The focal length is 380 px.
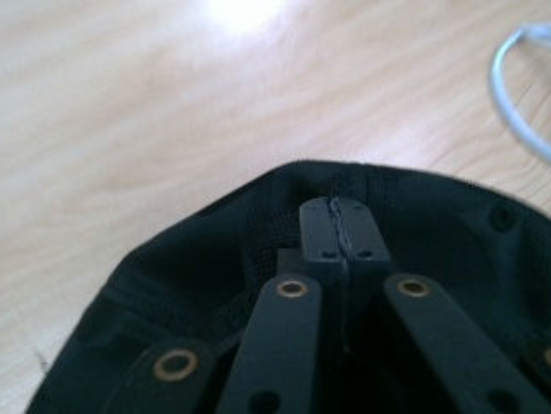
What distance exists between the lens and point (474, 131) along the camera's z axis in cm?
23.8

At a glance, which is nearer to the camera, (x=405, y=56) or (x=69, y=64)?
(x=69, y=64)

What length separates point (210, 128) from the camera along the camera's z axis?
227 millimetres

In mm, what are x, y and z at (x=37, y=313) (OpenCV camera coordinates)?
(-112, 50, 179)

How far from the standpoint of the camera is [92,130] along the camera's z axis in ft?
0.727

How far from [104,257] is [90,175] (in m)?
0.049

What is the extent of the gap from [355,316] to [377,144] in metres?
0.167

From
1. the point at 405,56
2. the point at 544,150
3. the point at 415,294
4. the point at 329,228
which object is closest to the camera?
the point at 415,294

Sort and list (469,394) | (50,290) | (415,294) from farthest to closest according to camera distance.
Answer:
(50,290) → (415,294) → (469,394)

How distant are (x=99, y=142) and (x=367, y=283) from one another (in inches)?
7.53

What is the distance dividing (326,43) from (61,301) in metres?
0.225

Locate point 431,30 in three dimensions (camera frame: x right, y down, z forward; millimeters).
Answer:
(117, -132, 274)

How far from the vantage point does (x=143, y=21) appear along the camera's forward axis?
0.259 metres

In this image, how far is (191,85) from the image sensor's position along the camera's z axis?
239 mm

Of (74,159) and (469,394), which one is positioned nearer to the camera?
(469,394)

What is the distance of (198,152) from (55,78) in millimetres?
104

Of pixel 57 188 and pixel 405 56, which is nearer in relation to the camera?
pixel 57 188

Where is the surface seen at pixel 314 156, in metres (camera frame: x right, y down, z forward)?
(0.023, -0.030, 0.223)

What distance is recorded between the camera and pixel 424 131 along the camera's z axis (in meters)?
0.235

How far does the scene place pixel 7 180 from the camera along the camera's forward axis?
206 millimetres

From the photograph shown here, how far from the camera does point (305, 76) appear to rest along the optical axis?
0.248 metres

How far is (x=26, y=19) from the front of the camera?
0.830ft

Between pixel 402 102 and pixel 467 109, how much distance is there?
0.046m
